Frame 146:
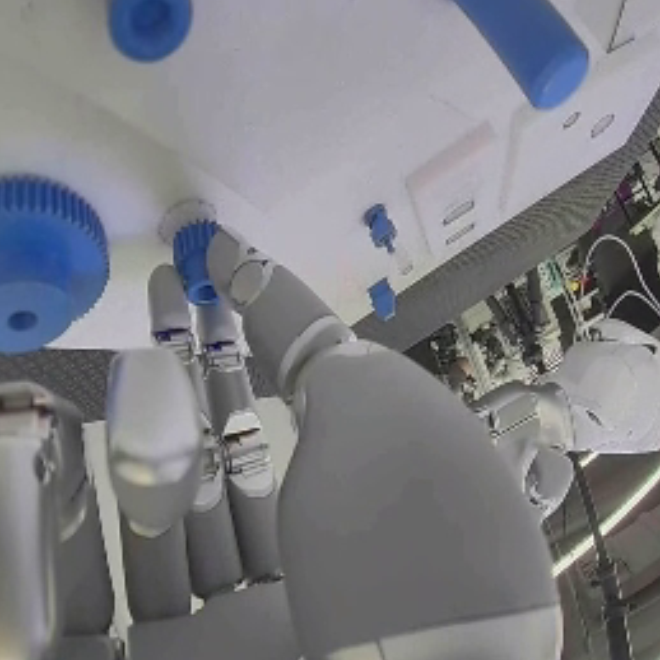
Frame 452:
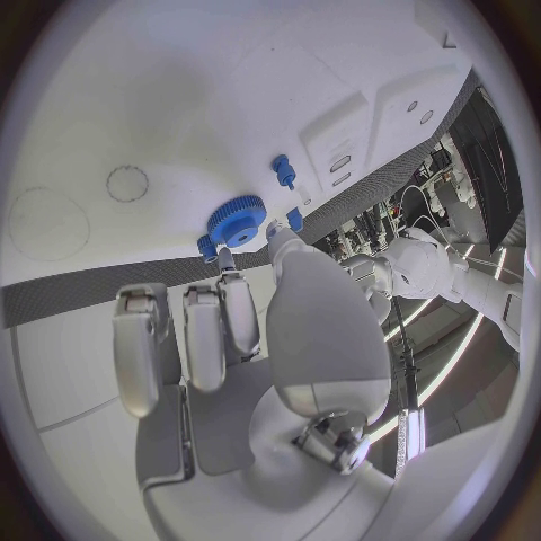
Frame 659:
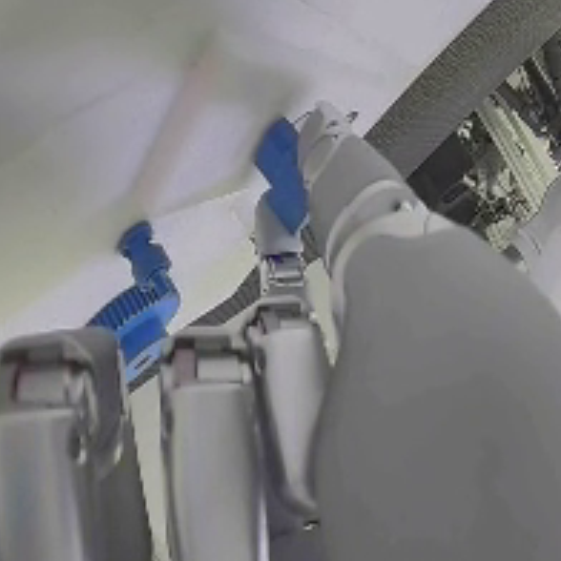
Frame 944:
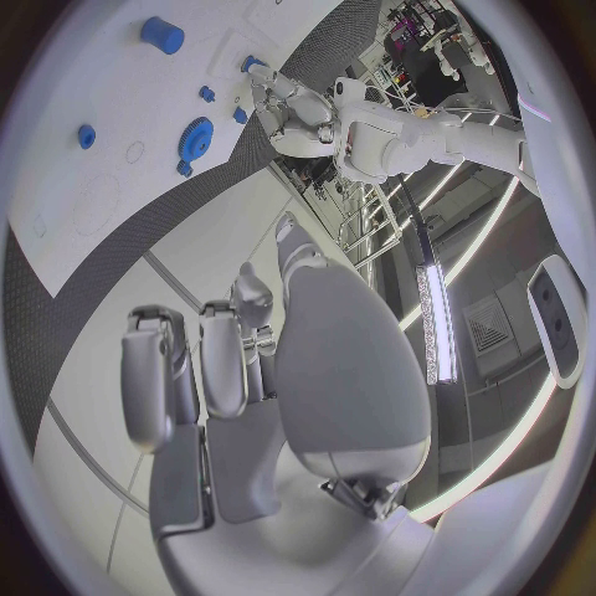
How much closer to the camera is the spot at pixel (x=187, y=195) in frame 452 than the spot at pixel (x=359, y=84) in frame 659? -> 0.071 metres
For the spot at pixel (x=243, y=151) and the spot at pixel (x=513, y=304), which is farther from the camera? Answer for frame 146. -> The spot at pixel (x=513, y=304)
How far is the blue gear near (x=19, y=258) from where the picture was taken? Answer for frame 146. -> 0.069 metres
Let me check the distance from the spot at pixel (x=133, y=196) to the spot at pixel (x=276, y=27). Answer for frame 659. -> 0.058 metres
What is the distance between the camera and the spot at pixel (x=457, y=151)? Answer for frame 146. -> 0.164 metres
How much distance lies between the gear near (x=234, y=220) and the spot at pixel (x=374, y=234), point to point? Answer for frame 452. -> 0.759 metres
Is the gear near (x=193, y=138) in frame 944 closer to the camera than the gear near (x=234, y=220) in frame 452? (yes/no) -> No
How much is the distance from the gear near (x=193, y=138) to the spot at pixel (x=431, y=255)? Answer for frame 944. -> 0.803 metres
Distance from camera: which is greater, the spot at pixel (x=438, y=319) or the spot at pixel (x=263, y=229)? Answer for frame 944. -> The spot at pixel (x=263, y=229)
